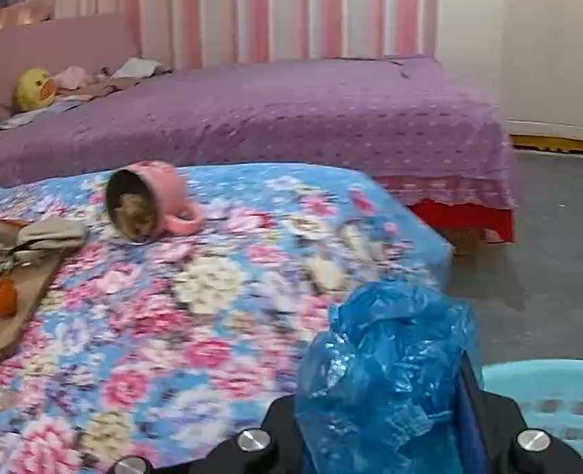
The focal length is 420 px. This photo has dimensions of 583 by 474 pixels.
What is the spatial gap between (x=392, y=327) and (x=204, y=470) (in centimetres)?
6.0

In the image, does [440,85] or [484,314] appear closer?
[484,314]

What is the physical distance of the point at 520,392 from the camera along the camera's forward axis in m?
0.20

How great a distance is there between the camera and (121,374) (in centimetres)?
24.5

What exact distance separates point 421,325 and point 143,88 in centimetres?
217.4

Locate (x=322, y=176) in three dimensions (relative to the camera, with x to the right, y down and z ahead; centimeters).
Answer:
(3.4, -7.0, 47.8)

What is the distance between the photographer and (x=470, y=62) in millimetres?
2042

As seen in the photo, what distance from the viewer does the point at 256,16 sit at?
2.71 m

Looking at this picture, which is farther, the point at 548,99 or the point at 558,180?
the point at 548,99

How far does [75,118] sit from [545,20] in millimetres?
2395

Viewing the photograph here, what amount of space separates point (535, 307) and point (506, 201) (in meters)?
0.30

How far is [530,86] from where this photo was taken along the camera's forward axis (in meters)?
2.02

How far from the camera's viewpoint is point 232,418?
0.20 m

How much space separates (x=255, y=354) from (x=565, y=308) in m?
1.03

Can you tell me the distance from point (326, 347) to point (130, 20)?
3.50m

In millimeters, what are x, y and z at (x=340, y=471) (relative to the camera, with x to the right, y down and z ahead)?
(9, 57, 90)

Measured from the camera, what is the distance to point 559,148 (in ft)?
6.96

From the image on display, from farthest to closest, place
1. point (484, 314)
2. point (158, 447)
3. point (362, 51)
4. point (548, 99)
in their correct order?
point (362, 51), point (548, 99), point (484, 314), point (158, 447)

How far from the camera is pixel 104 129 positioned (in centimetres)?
116.2

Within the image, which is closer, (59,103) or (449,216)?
(449,216)

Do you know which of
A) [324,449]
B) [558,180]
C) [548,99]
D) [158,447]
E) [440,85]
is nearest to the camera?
[324,449]

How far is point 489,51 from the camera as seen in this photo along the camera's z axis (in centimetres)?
198.8

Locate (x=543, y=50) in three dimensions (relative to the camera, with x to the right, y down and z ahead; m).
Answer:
(1.366, -1.099, 1.904)
